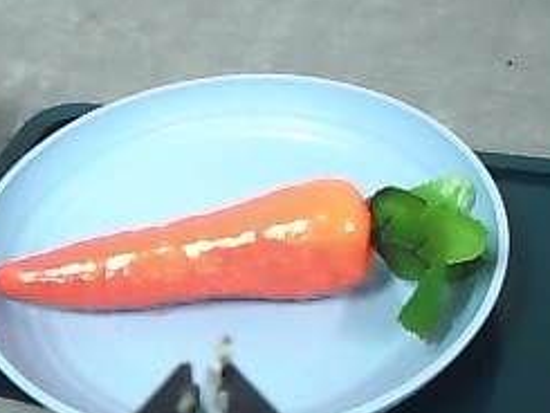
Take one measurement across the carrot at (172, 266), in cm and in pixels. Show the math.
Physical size ≈ 13.0 cm
Endpoints: (13, 299), (372, 227)
Size in the image = sqrt((372 - 13)^2 + (299 - 227)^2) = 366 px
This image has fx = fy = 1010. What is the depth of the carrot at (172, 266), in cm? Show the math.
Distance = focal length * physical size / size in the image = 1010 * 13.0 / 366 = 35.9 cm
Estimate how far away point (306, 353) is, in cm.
34.8
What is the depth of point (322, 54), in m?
0.50
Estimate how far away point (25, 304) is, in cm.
37.1
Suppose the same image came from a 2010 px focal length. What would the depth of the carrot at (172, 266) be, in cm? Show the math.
Distance = focal length * physical size / size in the image = 2010 * 13.0 / 366 = 71.4 cm
